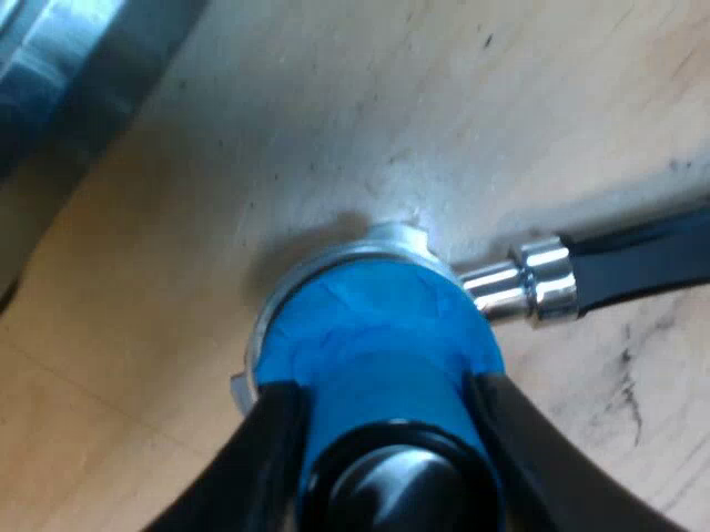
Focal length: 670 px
Using depth, how far is the spot at pixel (x=156, y=139) from the spot at pixel (x=692, y=259)? Measure in centimetres. Answer: 15.2 cm
For this image, determine the depth of the spot at pixel (x=616, y=41). Measure in centimetres. Answer: 20.3 cm
Is the spot at pixel (x=416, y=504) in front of the spot at pixel (x=537, y=319), as seen from the camera? Write 1 for yes and 0 for no. Answer: 1
